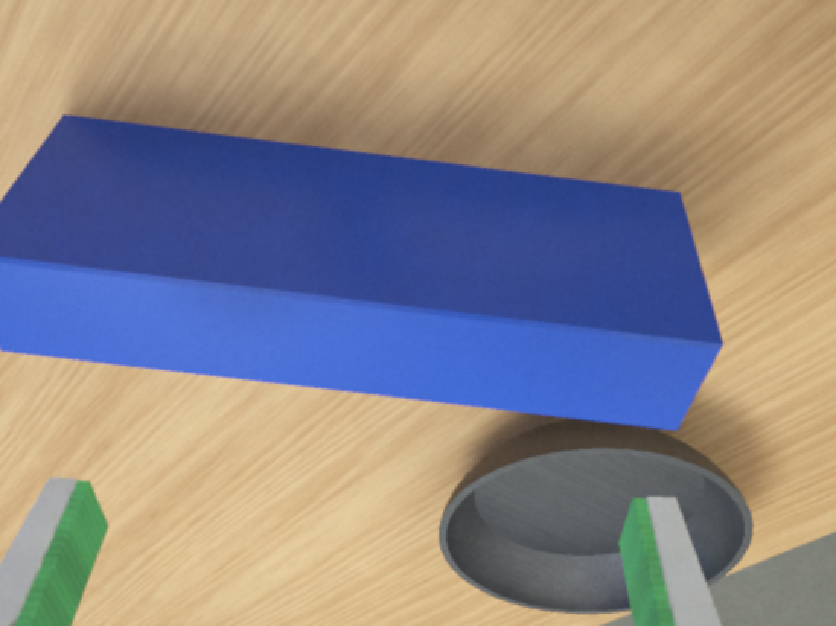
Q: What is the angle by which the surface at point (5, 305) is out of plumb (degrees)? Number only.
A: 90
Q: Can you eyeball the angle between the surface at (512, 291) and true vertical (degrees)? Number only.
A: 0
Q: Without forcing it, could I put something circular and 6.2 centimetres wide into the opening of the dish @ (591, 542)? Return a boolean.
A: True
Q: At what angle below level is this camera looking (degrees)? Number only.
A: 47
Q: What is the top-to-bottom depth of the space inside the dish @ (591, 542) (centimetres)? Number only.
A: 1.8
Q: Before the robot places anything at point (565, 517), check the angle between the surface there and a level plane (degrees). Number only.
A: 0
